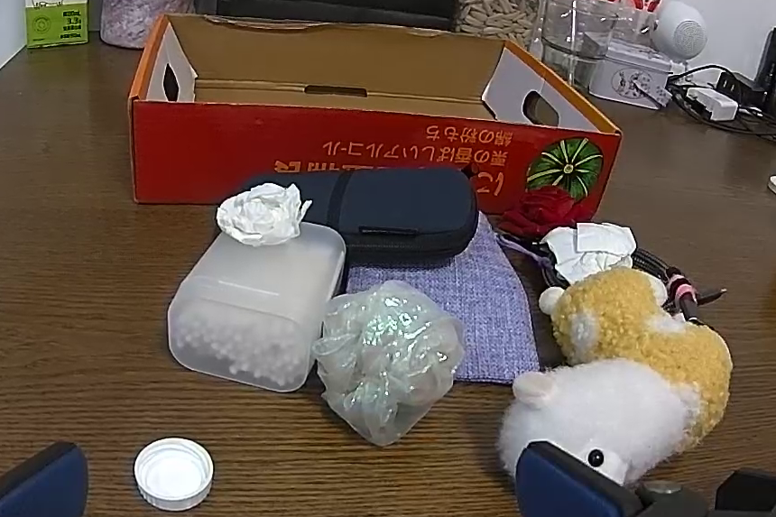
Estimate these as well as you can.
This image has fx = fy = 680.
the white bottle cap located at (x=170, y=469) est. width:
31 mm
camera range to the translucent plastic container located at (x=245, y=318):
287 mm
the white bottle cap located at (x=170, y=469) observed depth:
253 mm
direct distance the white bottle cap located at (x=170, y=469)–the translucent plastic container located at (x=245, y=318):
72 mm
